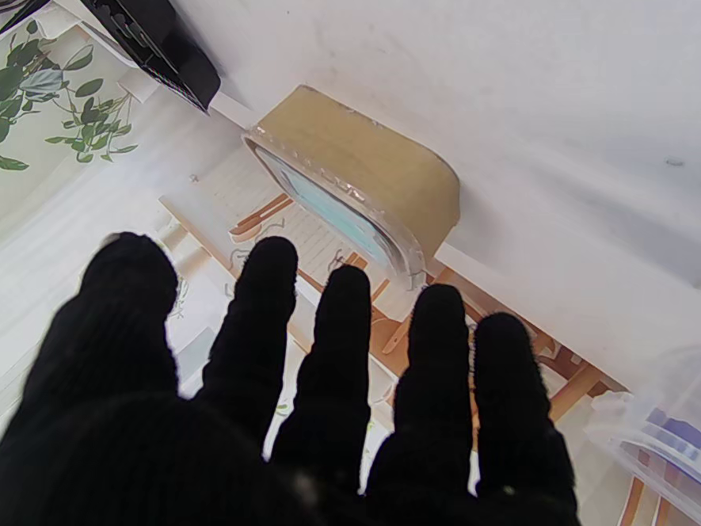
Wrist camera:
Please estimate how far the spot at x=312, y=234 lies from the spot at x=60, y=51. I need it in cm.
~68.2 centimeters
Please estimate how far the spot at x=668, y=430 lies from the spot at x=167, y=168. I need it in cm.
~68.9 centimeters
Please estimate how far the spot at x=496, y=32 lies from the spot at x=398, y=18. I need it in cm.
~4.6 centimeters
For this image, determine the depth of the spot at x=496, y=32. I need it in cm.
~16.1 centimeters
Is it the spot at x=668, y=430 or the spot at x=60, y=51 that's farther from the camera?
the spot at x=60, y=51
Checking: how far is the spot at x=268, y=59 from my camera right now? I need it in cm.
~30.2 centimeters
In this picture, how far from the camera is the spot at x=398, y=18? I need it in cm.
~18.6 centimeters
